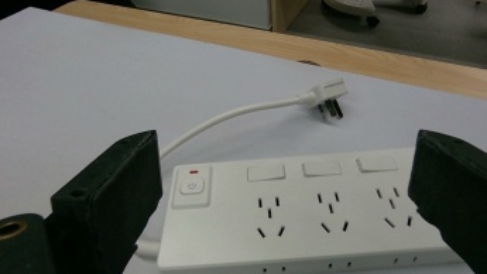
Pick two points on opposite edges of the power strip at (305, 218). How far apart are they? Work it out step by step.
True size ≈ 8.7 cm
Opposite edges: (301, 155), (309, 272)
Size in the image = √((309 - 301)² + (272 - 155)²) = 117 px
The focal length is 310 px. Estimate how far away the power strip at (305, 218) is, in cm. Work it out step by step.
Depth = focal length × true size / size in the image = 310 × 8.7 / 117 = 23.1 cm
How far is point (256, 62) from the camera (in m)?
0.404
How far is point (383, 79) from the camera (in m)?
0.398
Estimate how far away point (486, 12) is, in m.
1.838
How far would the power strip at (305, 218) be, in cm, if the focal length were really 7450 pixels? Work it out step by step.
Depth = focal length × true size / size in the image = 7450 × 8.7 / 117 = 554.0 cm
